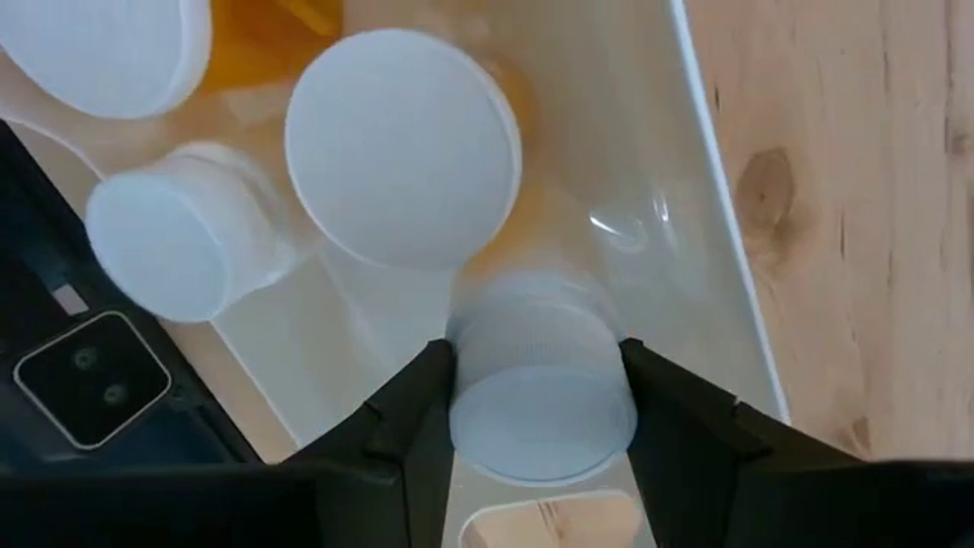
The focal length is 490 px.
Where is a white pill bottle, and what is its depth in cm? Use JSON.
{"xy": [541, 399], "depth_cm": 8.6}
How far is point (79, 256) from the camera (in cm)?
20.3
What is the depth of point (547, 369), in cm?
8.4
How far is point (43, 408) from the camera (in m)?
0.177
